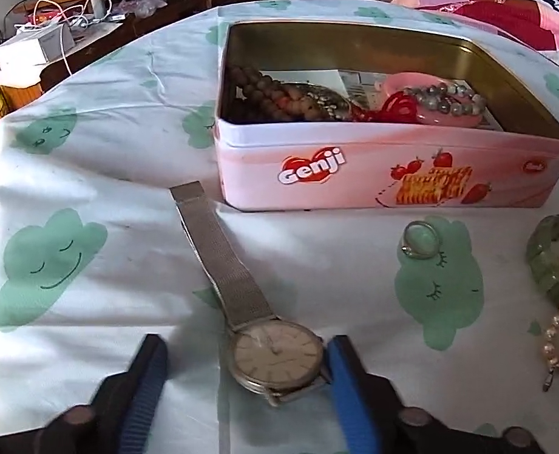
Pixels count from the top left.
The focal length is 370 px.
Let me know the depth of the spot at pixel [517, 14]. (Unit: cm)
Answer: 62.9 centimetres
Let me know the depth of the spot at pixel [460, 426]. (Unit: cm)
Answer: 10.6 centimetres
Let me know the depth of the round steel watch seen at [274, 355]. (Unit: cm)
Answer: 11.5 centimetres
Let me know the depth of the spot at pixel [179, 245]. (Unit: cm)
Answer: 15.8 centimetres
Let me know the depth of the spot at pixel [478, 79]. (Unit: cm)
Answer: 25.9 centimetres
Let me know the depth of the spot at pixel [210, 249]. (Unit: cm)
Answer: 15.9 centimetres
